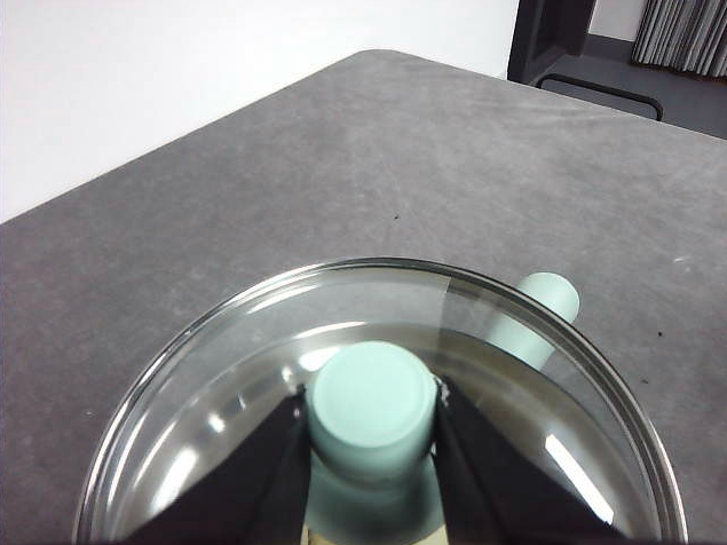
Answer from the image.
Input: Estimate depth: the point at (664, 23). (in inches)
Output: I'd say 102.3 in.
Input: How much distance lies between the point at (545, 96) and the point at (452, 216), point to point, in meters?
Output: Best guess: 0.318 m.
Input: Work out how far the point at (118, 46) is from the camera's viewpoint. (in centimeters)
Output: About 50.9 cm.
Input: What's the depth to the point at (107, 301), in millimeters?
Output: 412 mm.
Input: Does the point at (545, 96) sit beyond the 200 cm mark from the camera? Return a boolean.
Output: False
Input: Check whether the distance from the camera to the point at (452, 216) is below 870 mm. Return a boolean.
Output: True
